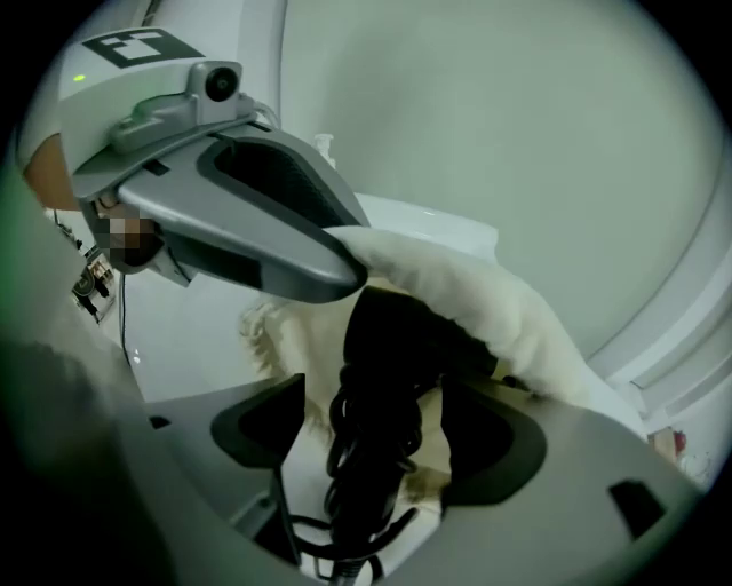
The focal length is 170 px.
So how far away from us is the spot at pixel 235,307 in this picture in centimetres?
Around 36.5 centimeters.
Let me know how far beyond the spot at pixel 351,221 the spot at pixel 420,198 sits along the viewing direction. [centimetres]
Around 38.1 centimeters.
For this image, determine the depth of the spot at pixel 456,216. [centimetres]
Around 35.0 centimeters.
Give me the range from the camera to the spot at pixel 389,147. [centimetres]
Around 40.2 centimeters.
the depth at the spot at pixel 438,144 in centimetres?
Around 34.7 centimeters.
How far is the spot at pixel 293,297 from where the picture was taken in centimetres?
Around 6.3 centimeters.
